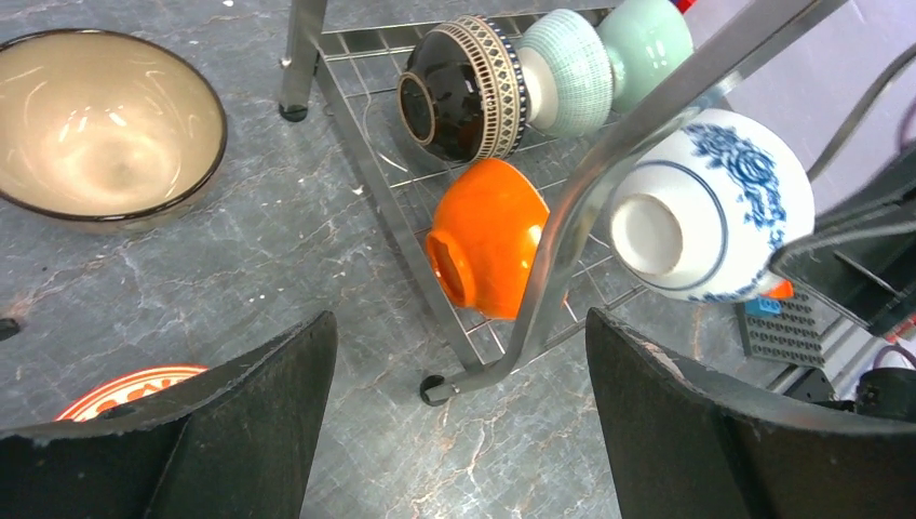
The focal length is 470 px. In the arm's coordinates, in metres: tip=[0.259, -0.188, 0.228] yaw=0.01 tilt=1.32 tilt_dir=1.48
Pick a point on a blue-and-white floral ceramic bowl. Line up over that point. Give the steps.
Blue-and-white floral ceramic bowl: at (714, 197)
Where the gripper would land: (344, 400)
Gap right in the image ≈ 0.138 m
Gap up in the image ≈ 0.079 m
Image right, in the arm's axes = (cos(yaw), sin(yaw)) = (cos(0.01), sin(0.01)) = (1.000, 0.010)
Image up, in the arm's axes = (-sin(yaw), cos(yaw)) = (-0.010, 1.000)
Move = gap right × image right + gap up × image up = 0.138 × (1.000, 0.010) + 0.079 × (-0.010, 1.000) = (0.137, 0.080) m
Goal = tip + move = (0.259, -0.188) + (0.137, 0.080) = (0.396, -0.108) m
Distance to move = √(0.137² + 0.080²) = 0.159 m
Lined up already (within 0.02 m)? 0.159 ≥ 0.02, so no
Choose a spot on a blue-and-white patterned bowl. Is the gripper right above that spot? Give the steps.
Blue-and-white patterned bowl: at (564, 58)
Where the gripper would land: (344, 400)
Gap right in the image ≈ 0.126 m
Gap up in the image ≈ 0.253 m
Image right, in the arm's axes = (cos(yaw), sin(yaw)) = (cos(0.01), sin(0.01)) = (1.000, 0.010)
Image up, in the arm's axes = (-sin(yaw), cos(yaw)) = (-0.010, 1.000)
Move = gap right × image right + gap up × image up = 0.126 × (1.000, 0.010) + 0.253 × (-0.010, 1.000) = (0.123, 0.254) m
Goal = tip + move = (0.259, -0.188) + (0.123, 0.254) = (0.382, 0.066) m
Distance to move = √(0.123² + 0.254²) = 0.282 m
Lined up (within 0.02 m)? 0.282 ≥ 0.02, so no
